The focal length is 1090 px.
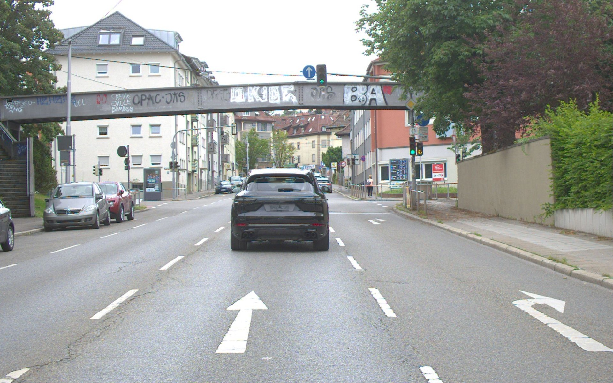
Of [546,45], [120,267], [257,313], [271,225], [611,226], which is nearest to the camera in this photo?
[257,313]

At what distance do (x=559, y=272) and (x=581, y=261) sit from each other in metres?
0.75

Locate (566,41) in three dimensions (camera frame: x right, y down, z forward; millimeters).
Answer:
(7378, -4090, 30783)

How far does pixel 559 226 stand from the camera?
27199mm

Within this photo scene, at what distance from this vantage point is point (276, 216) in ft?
68.1

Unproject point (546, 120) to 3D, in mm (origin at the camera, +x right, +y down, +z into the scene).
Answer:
(6174, -1695, 27874)

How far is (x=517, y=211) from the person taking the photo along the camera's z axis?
107 ft

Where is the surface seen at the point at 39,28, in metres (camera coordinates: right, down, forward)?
(-14.36, -8.57, 59.32)

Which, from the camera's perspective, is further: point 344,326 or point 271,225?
point 271,225

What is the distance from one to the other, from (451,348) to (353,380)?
173cm

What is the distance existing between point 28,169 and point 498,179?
70.9ft

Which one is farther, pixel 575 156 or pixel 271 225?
pixel 575 156

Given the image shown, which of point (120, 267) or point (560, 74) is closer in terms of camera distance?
point (120, 267)

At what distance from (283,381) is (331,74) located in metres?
40.3

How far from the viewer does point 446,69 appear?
36397 mm

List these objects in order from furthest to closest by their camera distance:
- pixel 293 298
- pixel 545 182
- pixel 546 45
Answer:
1. pixel 546 45
2. pixel 545 182
3. pixel 293 298

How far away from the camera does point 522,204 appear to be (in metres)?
31.7

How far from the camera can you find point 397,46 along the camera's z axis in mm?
39821

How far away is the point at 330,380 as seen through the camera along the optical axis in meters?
8.35

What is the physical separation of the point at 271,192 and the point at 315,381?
1265cm

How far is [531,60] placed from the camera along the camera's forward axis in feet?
102

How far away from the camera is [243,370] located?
8.67m

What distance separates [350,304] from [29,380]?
17.9 ft
